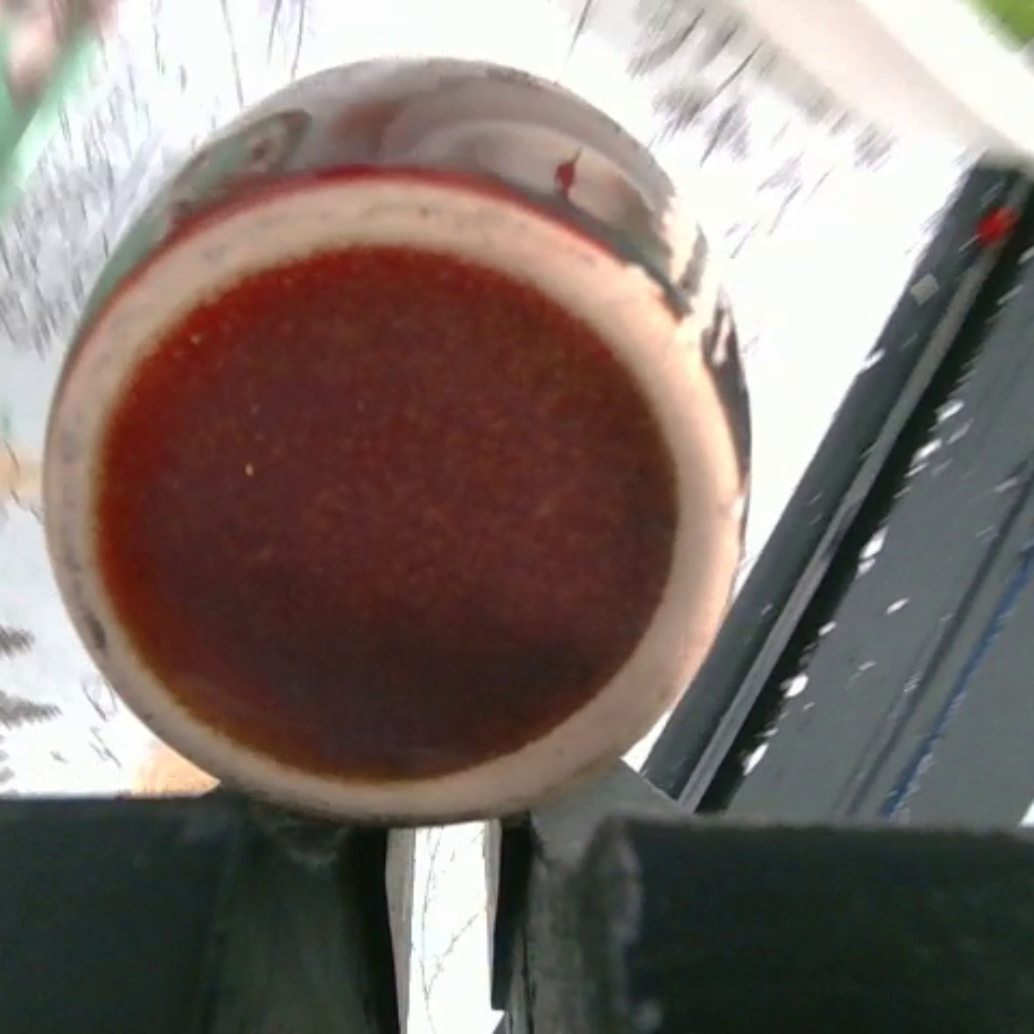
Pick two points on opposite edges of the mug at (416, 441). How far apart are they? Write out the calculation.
Real span ≈ 4.4 cm
Edges: (48, 441), (746, 441)
Span in the image = 746 - 48 = 698 px
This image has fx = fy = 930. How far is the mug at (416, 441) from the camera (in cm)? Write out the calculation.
Distance from the camera = focal length · real span / span in the image = 930 · 4.4 / 698 = 5.9 cm
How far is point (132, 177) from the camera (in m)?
0.211
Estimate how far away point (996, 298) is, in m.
0.296
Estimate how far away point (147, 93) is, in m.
0.209
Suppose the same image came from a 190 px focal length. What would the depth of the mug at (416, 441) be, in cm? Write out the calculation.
Distance from the camera = focal length · real span / span in the image = 190 · 4.4 / 698 = 1.2 cm
